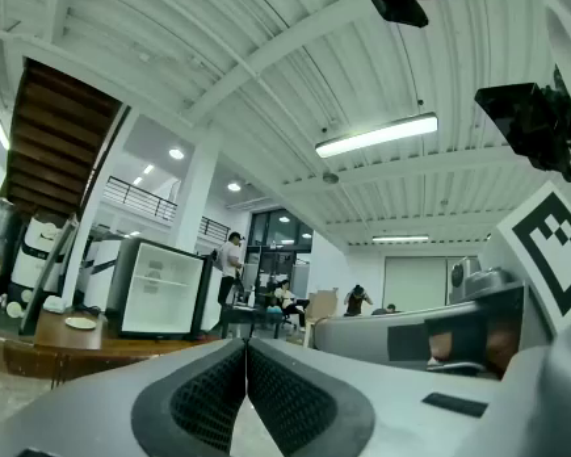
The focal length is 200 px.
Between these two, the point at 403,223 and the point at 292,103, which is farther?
the point at 403,223

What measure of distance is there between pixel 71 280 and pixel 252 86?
2933 mm

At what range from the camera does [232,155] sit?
116.76 inches

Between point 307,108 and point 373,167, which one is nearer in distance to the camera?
point 307,108

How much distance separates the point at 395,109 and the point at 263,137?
6.076 ft

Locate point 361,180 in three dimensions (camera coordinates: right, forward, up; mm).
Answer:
(1310, 3376, 818)

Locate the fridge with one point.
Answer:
(164, 292)

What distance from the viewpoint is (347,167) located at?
3437mm

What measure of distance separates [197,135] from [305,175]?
6.838ft

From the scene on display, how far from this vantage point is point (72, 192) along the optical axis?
88.89 inches

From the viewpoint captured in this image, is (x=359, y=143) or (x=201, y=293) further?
(x=359, y=143)

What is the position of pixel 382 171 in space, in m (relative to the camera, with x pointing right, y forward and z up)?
(1.609, 3.182, 0.937)

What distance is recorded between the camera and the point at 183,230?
2.168m

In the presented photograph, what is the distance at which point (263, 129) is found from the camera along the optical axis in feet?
9.086

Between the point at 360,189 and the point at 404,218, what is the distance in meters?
1.851

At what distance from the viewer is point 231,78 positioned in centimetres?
184.4

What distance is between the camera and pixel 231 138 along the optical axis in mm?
2948

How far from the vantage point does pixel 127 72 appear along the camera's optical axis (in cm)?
157.6
